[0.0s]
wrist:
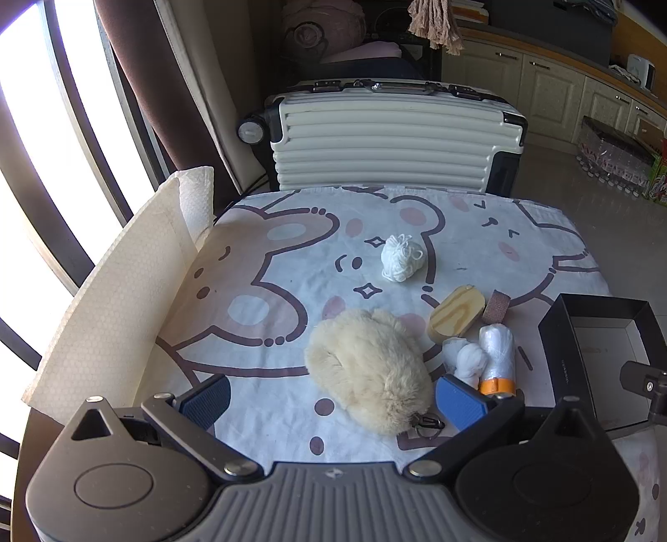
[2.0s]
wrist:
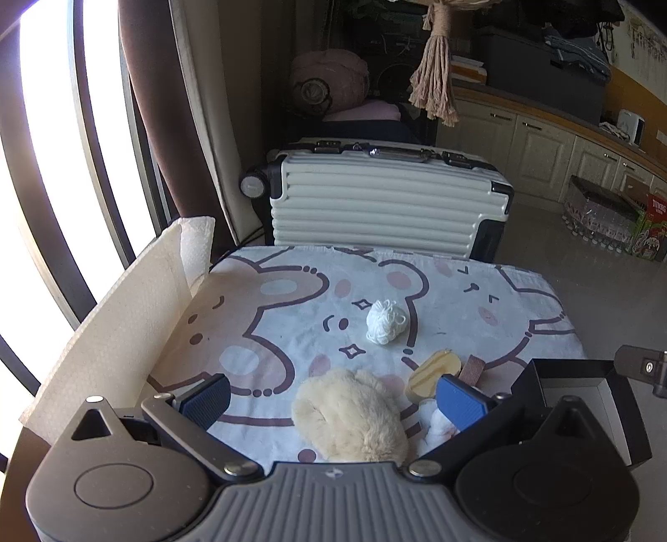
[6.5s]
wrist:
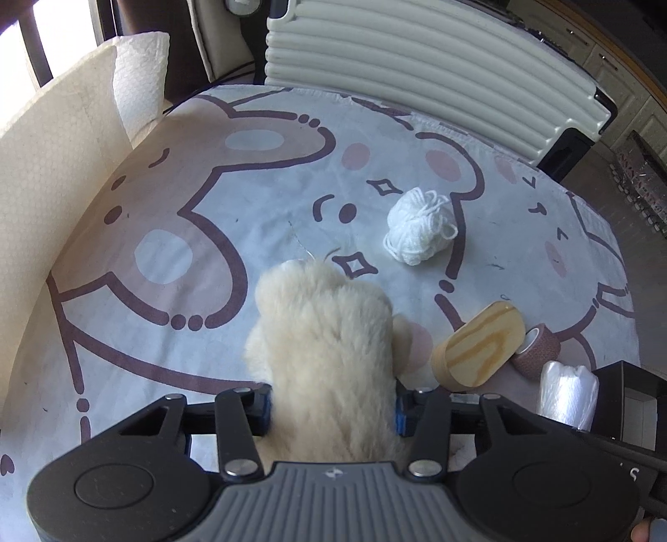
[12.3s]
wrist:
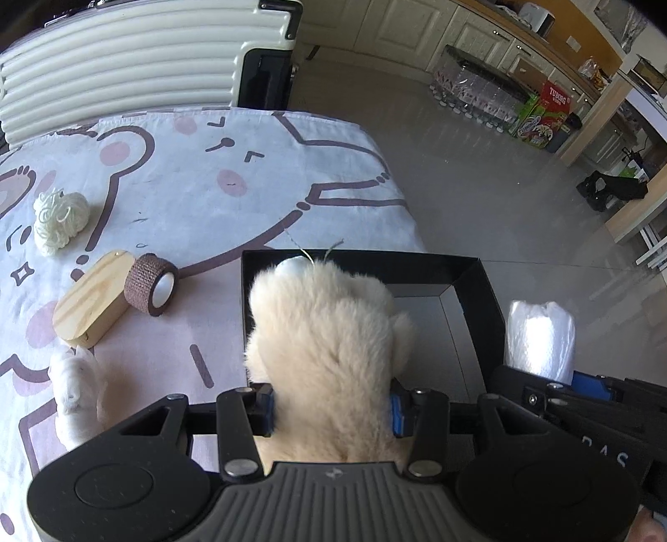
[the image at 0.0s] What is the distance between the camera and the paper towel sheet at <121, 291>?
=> 0.327 meters
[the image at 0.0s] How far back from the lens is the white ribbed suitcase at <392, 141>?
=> 0.521 meters
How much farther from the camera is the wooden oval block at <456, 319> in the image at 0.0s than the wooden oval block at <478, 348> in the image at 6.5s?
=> 0.138 meters
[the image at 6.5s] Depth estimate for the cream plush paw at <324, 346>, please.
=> 0.108 meters
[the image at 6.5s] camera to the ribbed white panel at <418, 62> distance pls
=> 0.314 meters
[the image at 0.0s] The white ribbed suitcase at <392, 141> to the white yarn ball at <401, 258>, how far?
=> 0.251 meters
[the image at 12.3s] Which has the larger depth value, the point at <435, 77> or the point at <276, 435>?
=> the point at <435, 77>
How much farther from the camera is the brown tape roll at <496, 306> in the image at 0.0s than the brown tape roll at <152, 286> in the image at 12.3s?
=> 0.144 meters
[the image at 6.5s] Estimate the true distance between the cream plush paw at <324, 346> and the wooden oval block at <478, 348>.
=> 0.155 meters
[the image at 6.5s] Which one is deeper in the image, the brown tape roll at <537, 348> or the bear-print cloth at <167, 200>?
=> the bear-print cloth
